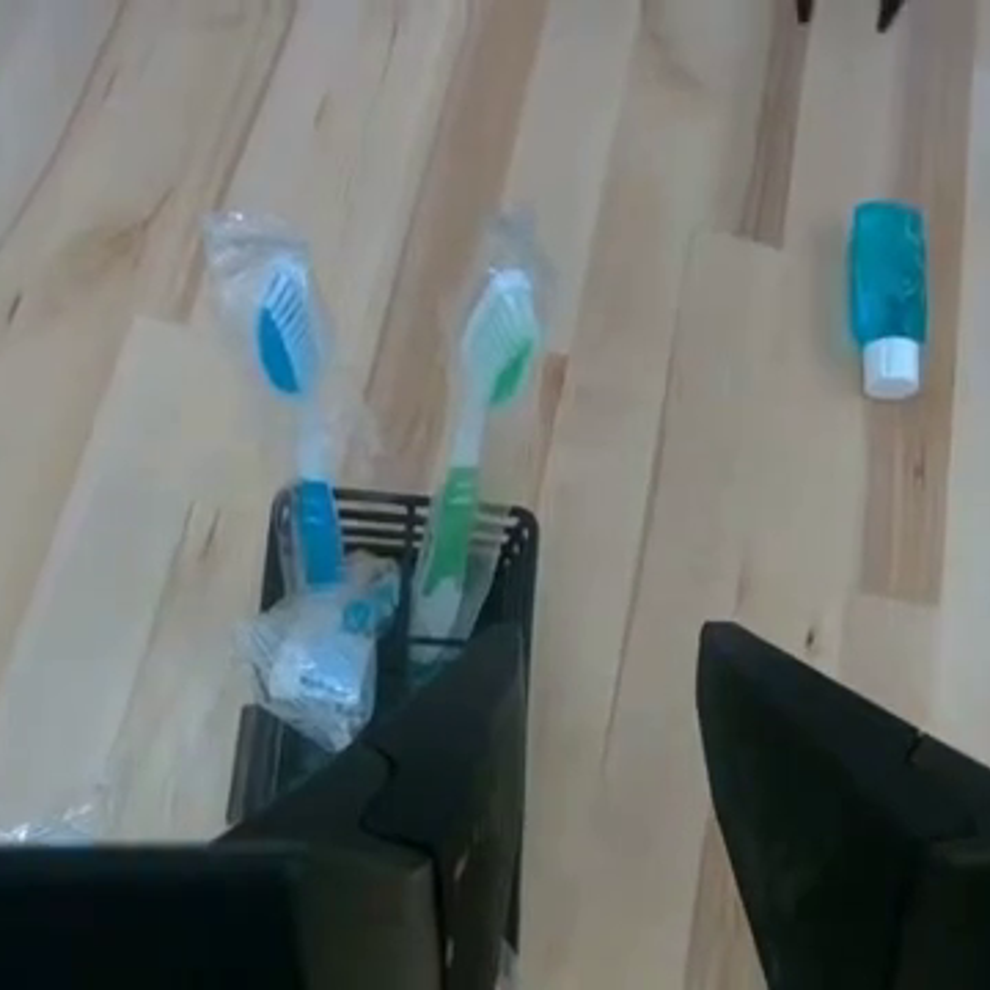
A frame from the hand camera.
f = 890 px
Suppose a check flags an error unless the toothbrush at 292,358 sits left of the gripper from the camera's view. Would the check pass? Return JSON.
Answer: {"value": "yes"}
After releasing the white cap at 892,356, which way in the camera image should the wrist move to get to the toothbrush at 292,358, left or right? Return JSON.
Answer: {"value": "left"}
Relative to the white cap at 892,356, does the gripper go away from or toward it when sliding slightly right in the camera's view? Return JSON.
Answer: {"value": "toward"}
